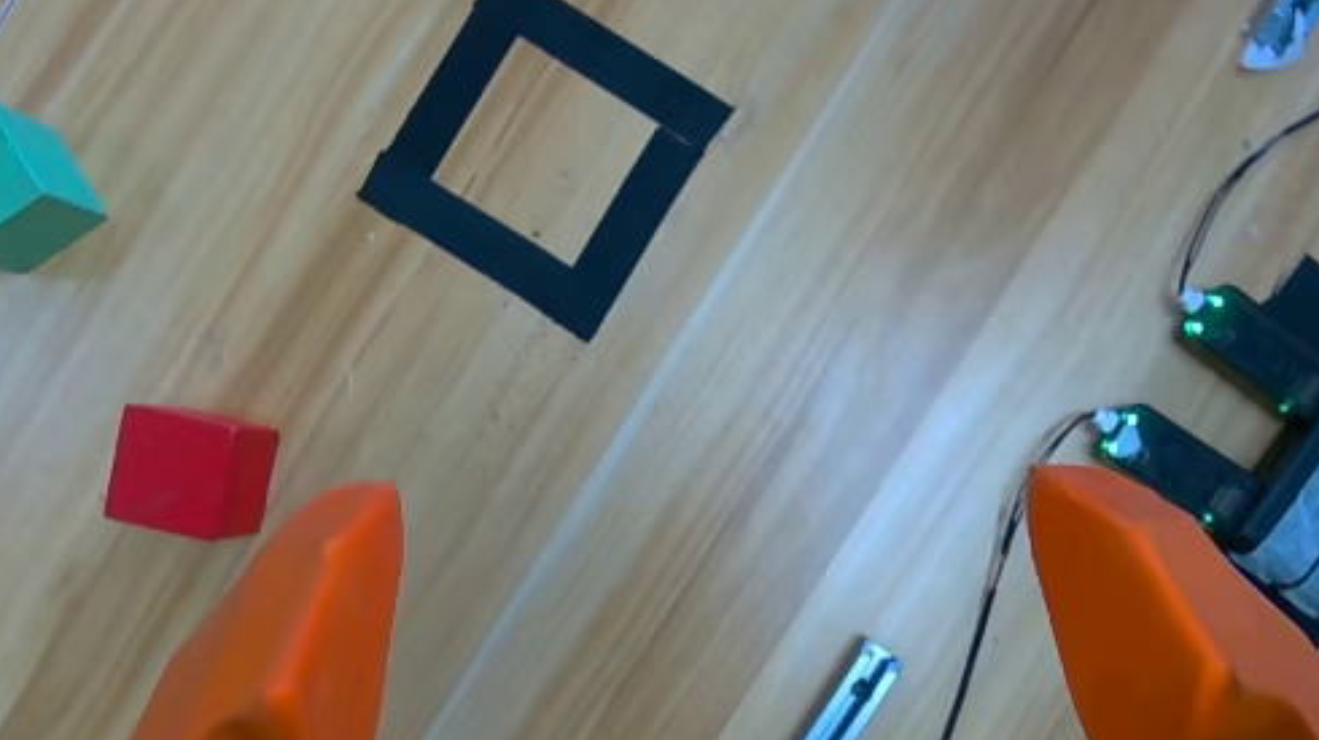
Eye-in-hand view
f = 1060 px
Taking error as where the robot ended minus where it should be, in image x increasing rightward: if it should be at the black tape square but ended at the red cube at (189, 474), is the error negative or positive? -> negative
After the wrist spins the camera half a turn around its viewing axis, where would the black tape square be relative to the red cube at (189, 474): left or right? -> left
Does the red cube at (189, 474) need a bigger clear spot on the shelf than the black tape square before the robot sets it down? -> no
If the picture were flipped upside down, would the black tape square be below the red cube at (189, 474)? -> yes
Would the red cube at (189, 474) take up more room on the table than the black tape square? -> no
